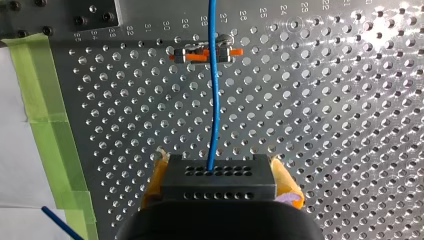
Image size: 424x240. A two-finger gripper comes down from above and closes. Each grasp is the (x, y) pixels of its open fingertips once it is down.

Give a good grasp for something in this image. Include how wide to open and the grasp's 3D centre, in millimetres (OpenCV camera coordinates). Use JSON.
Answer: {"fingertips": [[192, 82], [229, 21]], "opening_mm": 43, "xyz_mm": [-2, -45, 182]}

